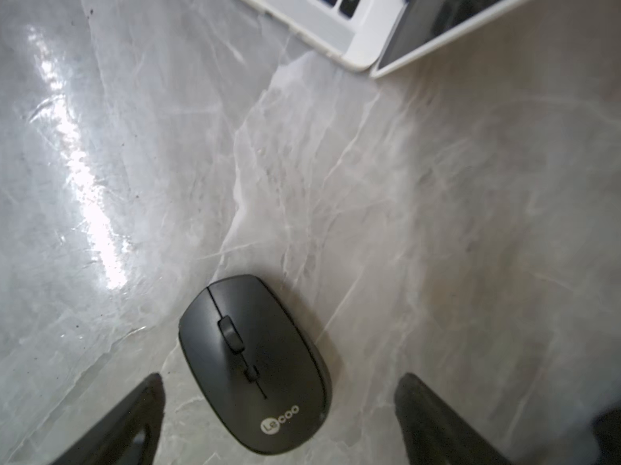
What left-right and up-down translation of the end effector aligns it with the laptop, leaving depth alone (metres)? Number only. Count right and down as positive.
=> (0.045, -0.111)
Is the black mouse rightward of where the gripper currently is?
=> No
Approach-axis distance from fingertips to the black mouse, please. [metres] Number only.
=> 0.029
